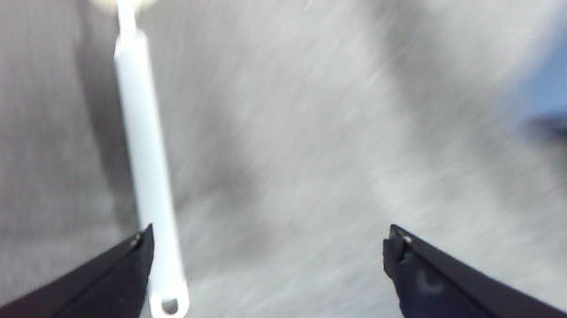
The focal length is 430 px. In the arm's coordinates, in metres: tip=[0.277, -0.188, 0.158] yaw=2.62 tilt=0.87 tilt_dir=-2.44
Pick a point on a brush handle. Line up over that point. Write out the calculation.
Brush handle: at (151, 172)
Where the gripper would land: (180, 296)
Offset right in the image ≈ -0.027 m
Offset up in the image ≈ 0.067 m
Image right, in the arm's axes = (cos(yaw), sin(yaw)) = (cos(2.62), sin(2.62)) = (-0.867, 0.498)
Image up, in the arm's axes = (-sin(yaw), cos(yaw)) = (-0.498, -0.867)
Move = offset right × image right + offset up × image up = -0.027 × (-0.867, 0.498) + 0.067 × (-0.498, -0.867) = (-0.010, -0.072) m
New position = tip + move = (0.277, -0.188) + (-0.010, -0.072) = (0.267, -0.260) m
Distance to move = √((-0.010)² + (-0.072)²) = 0.073 m
Lined up to begin with (within 0.02 m)? 0.073 ≥ 0.02, so no
